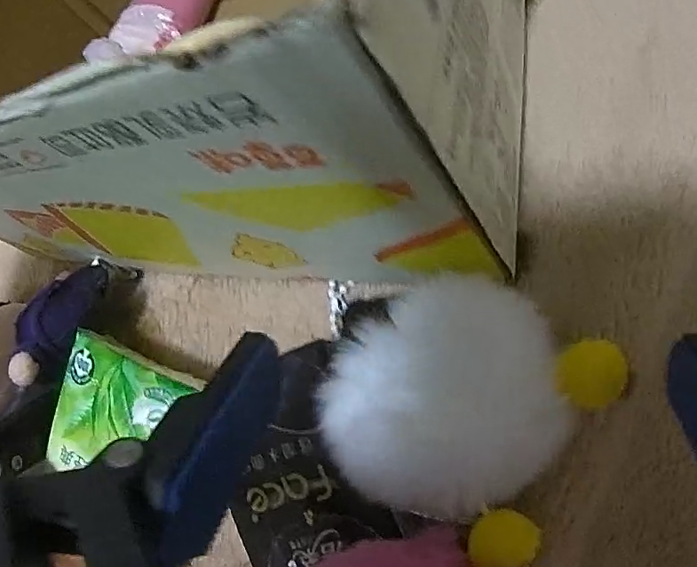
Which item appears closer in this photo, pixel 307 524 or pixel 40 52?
pixel 307 524

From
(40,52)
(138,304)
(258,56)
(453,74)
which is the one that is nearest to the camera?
(258,56)

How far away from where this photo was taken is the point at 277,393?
11.3 cm

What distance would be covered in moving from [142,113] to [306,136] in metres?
0.03

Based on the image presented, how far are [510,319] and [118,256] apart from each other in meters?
0.15

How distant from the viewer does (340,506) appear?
0.441ft

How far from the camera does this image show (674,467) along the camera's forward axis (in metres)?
0.12

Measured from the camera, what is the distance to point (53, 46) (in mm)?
251

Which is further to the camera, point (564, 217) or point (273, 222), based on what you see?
point (564, 217)

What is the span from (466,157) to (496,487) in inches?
2.77

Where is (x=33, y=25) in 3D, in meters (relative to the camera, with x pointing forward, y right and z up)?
(0.235, -0.177, 0.123)

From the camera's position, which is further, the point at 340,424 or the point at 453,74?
the point at 340,424

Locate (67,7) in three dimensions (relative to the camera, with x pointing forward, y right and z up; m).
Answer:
(0.251, -0.168, 0.141)

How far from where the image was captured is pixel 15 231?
197mm

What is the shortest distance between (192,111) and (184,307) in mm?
134

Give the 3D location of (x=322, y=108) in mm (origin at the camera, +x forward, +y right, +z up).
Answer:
(74, -4, 24)

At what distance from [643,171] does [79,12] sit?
0.973 feet

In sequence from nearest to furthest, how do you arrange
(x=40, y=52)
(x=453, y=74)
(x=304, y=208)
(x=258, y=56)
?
(x=258, y=56)
(x=453, y=74)
(x=304, y=208)
(x=40, y=52)

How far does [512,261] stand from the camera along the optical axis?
5.65 inches

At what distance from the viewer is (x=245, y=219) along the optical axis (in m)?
0.12

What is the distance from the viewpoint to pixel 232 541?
166 mm

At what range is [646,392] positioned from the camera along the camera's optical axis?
0.405ft

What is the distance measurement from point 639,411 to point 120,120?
0.433ft
